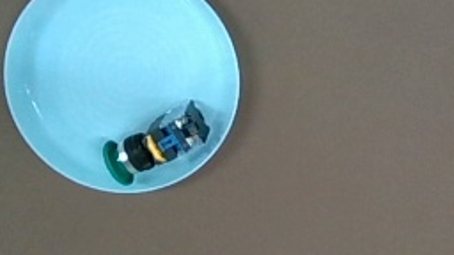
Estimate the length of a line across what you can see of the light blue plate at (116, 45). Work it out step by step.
Real size: about 18.7 cm
Opposite edges: (4, 77), (238, 77)
Apparent size = 238 - 4 = 234 px
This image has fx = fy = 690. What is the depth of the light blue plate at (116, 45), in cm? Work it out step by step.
Depth = focal length * real size / apparent size = 690 * 18.7 / 234 = 55.1 cm
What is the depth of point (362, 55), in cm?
55.6
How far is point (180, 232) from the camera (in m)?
0.579
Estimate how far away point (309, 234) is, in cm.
57.9
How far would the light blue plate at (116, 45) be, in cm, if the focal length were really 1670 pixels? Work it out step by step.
Depth = focal length * real size / apparent size = 1670 * 18.7 / 234 = 133.5 cm
